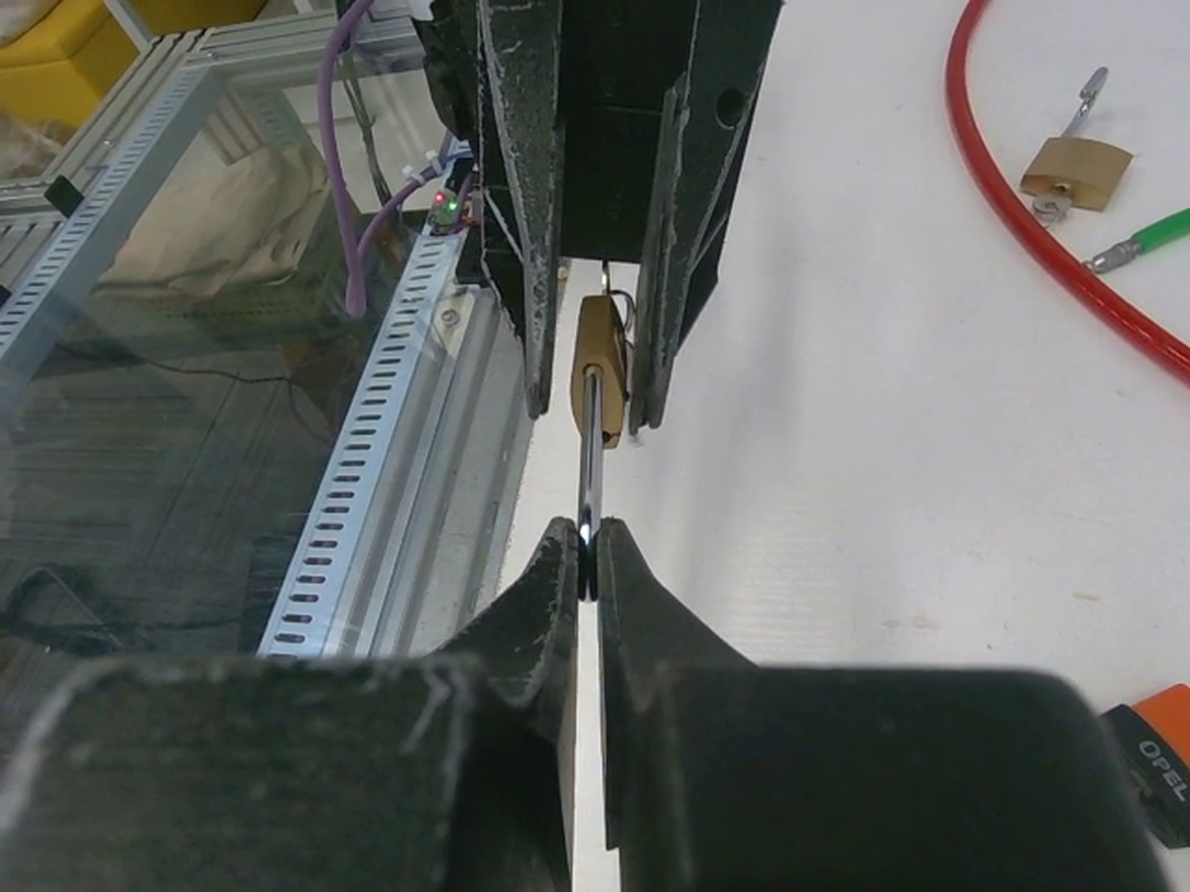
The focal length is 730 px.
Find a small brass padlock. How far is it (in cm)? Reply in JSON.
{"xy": [1075, 171], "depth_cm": 41.9}
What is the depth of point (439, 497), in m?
0.41
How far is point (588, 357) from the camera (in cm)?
17.0
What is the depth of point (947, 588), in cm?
32.5
